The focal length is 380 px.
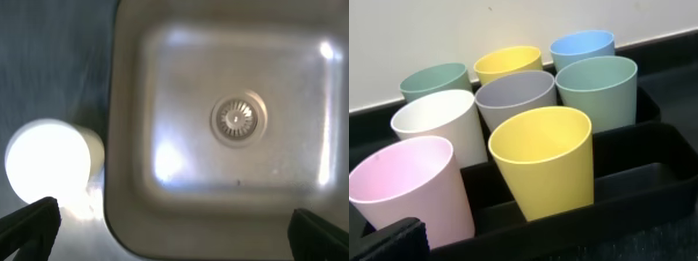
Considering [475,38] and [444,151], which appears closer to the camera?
[444,151]

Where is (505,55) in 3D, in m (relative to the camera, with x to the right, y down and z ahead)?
(-0.019, -0.094, 0.475)

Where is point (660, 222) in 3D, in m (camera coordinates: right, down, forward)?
(0.108, 0.073, 0.283)

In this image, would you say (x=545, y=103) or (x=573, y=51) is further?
(x=573, y=51)

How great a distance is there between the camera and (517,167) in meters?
0.253

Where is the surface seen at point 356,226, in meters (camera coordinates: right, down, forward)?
(-0.158, 0.094, 0.393)

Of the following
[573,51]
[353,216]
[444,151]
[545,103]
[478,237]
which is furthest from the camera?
[573,51]

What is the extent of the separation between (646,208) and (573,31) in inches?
11.11

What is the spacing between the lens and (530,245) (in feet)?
0.923

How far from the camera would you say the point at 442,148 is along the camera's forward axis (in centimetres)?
30.5

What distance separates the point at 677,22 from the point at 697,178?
0.292 metres

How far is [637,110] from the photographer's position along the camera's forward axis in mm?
372

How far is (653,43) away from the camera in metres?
0.482

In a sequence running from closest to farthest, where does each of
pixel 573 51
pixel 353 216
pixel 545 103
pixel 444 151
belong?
pixel 444 151, pixel 545 103, pixel 353 216, pixel 573 51

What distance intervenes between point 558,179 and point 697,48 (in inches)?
13.73

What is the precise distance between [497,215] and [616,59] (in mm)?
190

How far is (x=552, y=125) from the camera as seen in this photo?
30.6cm

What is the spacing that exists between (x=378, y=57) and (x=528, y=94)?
8.51 inches

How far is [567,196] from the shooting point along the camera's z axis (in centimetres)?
27.0

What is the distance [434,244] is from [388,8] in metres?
0.304

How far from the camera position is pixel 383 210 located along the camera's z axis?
0.843ft

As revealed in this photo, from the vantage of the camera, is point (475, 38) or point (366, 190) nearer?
point (366, 190)

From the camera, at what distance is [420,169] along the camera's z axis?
31.8 centimetres
